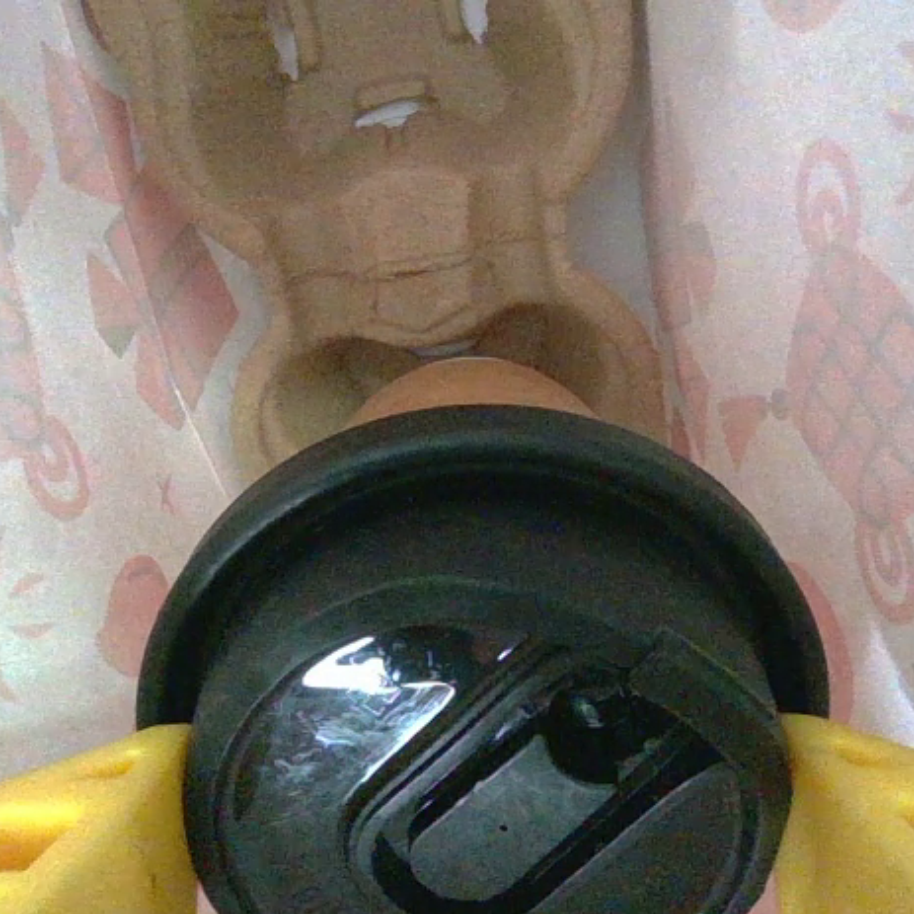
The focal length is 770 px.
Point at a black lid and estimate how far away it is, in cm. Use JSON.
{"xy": [486, 652], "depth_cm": 7.5}
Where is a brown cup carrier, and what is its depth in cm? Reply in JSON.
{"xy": [342, 206], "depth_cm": 17.7}
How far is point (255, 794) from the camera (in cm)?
8.0
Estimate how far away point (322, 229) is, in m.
0.18
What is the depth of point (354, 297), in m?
0.18
